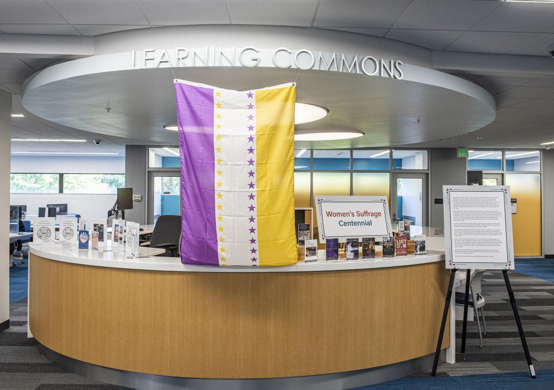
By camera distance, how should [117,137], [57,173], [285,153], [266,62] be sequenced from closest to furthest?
[285,153] < [266,62] < [117,137] < [57,173]

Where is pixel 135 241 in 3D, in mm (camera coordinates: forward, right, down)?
(3332, -1170, 388)

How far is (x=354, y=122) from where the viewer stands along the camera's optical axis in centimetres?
645

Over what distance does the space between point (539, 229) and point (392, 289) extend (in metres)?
10.1

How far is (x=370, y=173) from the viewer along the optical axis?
1076 cm

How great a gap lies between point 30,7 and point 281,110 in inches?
86.7

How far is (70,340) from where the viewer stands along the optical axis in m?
3.40

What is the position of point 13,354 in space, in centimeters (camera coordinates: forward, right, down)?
(386, -253, 153)

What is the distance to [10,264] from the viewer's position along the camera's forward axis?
889 cm

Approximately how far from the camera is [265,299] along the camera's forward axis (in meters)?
3.05

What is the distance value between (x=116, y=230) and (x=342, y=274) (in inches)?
85.3

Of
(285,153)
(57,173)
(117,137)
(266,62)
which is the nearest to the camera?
(285,153)

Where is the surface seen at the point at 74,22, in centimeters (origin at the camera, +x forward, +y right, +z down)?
(343, -173, -147)

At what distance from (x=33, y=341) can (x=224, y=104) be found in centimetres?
339

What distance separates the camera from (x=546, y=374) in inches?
138

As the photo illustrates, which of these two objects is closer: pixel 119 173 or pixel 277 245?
pixel 277 245

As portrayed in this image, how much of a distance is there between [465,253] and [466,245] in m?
0.07

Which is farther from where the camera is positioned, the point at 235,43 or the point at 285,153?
the point at 235,43

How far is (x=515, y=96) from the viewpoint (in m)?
5.57

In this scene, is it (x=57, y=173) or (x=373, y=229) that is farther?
(x=57, y=173)

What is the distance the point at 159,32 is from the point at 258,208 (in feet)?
6.45

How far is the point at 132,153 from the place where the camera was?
34.8 ft

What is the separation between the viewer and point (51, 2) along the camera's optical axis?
121 inches
